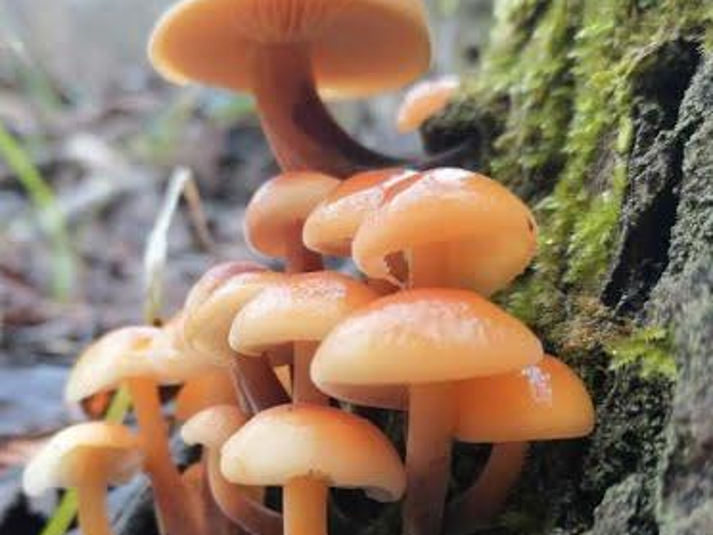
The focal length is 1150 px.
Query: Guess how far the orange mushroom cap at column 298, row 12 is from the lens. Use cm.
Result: 20.4
